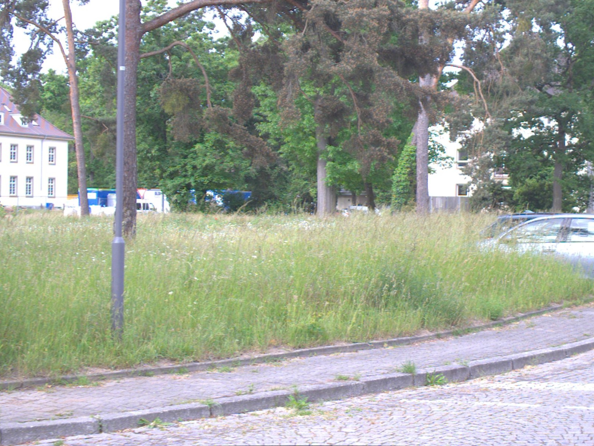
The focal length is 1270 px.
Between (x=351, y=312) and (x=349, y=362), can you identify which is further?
(x=351, y=312)

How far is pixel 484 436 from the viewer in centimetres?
877

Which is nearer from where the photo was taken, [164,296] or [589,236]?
[164,296]

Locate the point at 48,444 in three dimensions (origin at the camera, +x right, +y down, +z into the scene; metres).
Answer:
(-1.67, 1.48, 8.58)

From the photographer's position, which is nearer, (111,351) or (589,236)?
(111,351)

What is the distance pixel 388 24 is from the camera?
878 inches

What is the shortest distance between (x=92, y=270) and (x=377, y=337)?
3.21 metres

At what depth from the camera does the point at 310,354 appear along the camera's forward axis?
12.3m

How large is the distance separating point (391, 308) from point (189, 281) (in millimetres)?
2671

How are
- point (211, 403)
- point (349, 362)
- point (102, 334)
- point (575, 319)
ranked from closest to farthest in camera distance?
point (211, 403) < point (102, 334) < point (349, 362) < point (575, 319)

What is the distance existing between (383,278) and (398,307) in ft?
1.42

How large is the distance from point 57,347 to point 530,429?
13.4 feet

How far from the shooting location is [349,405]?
10.5m

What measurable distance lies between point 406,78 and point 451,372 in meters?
11.6

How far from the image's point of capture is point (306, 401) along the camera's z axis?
1017cm

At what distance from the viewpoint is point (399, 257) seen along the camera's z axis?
14.6 metres

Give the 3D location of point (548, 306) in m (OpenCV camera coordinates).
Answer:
(3.45, 1.14, 17.48)

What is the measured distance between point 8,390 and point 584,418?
441 cm

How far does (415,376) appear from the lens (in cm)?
1143

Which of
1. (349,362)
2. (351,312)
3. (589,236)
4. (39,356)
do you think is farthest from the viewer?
(589,236)

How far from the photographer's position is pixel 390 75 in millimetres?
22899

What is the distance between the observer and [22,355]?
34.2 feet

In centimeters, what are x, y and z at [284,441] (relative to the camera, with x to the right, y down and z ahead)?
(-9, 148, 872)
